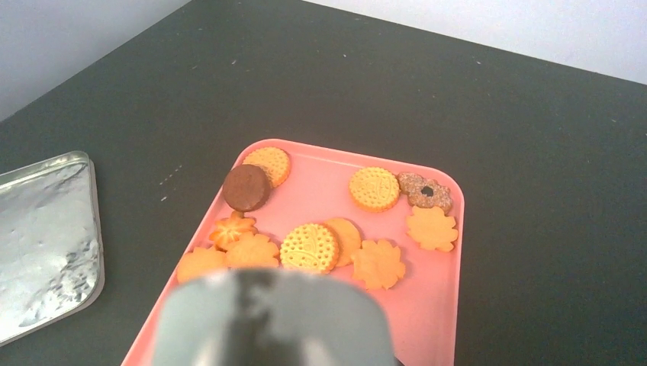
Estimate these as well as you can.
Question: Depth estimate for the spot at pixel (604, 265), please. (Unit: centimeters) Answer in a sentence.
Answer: Seen from the camera, the spot at pixel (604, 265) lies at a depth of 26.1 cm.

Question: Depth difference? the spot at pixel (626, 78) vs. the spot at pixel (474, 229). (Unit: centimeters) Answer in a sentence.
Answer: The range offset of the spot at pixel (626, 78) beyond the spot at pixel (474, 229) is 13.1 cm.

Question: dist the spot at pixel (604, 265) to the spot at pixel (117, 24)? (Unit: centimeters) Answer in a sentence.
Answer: The distance separating the spot at pixel (604, 265) and the spot at pixel (117, 24) is roughly 72.1 cm.

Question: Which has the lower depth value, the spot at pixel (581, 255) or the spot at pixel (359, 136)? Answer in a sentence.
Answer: When the spot at pixel (581, 255) and the spot at pixel (359, 136) are compared by distance to the camera, the closer is the spot at pixel (581, 255).

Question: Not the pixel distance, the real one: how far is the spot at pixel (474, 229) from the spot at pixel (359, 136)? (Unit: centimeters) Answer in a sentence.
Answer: Going straight from the spot at pixel (474, 229) to the spot at pixel (359, 136) covers 14.9 cm.

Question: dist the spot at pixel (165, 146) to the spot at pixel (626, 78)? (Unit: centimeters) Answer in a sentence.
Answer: The spot at pixel (626, 78) lies at a distance from the spot at pixel (165, 146) of about 57.3 cm.

